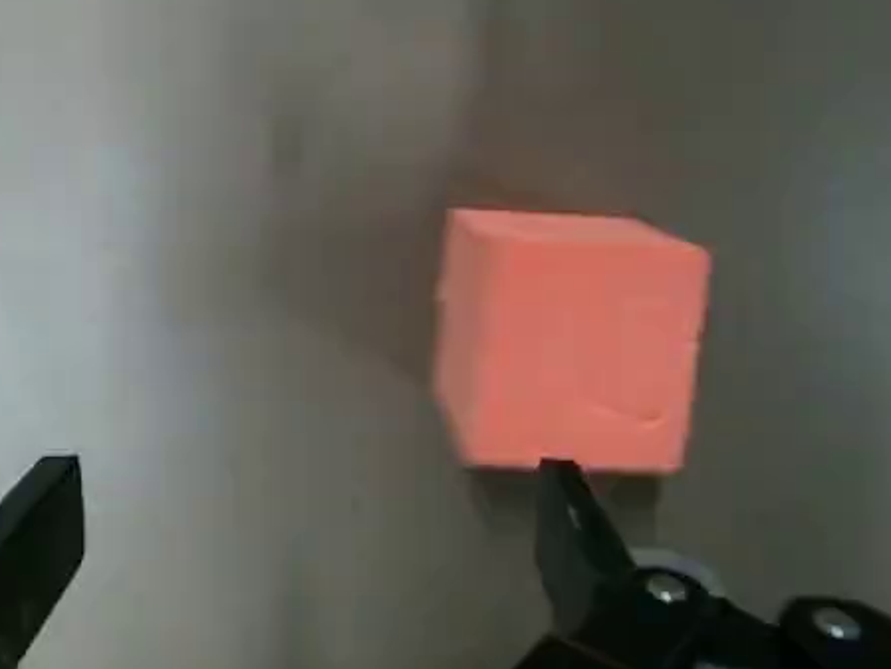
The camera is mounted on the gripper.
Along the gripper's axis, how far is the orange foam block ahead of the jaws? No need to be exact. Reply in plain English. -> The fingertips would come level with the orange foam block after a forward move of 5 centimetres.
Is the gripper more to the left than the orange foam block is? (Y/N) -> Y
how about the orange foam block, up or down from the tool axis in the gripper cam? Reply in plain English. -> To face the orange foam block head-on, the arm should shift in its camera frame up.
